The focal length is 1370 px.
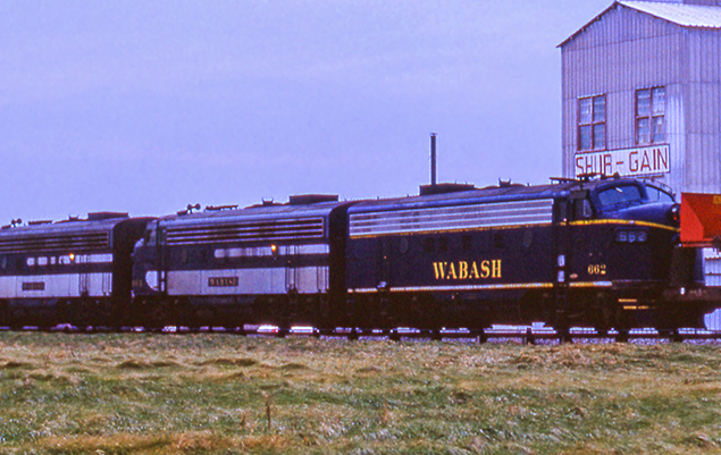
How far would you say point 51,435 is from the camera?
13829 mm

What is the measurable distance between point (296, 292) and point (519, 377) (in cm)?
2392

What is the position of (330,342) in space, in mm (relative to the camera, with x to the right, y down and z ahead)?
(-850, 3256, 39157)

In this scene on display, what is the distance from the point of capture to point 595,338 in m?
37.0

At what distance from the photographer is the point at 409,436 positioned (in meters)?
14.0

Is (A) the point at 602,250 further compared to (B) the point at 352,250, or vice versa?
(B) the point at 352,250

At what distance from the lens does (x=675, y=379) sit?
76.1 feet

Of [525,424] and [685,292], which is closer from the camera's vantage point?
[525,424]

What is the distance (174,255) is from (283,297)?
589 centimetres

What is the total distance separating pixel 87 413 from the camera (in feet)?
52.3

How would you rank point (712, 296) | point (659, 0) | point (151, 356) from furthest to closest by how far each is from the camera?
point (659, 0) > point (712, 296) > point (151, 356)

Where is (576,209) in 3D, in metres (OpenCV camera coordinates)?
(5.88, -0.50, 38.53)

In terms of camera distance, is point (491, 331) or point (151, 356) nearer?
point (151, 356)

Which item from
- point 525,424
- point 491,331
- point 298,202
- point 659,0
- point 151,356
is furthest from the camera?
point 659,0

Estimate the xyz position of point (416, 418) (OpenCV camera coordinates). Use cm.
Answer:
(64, 221, 1613)

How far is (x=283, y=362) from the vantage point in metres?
26.8

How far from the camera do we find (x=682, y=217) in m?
36.8

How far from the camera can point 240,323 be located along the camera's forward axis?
49.5m

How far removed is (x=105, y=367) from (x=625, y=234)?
55.7 feet

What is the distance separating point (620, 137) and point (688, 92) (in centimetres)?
399

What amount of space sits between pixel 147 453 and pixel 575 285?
89.3 ft

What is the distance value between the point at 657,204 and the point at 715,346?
24.2 ft

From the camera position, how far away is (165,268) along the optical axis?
51266mm
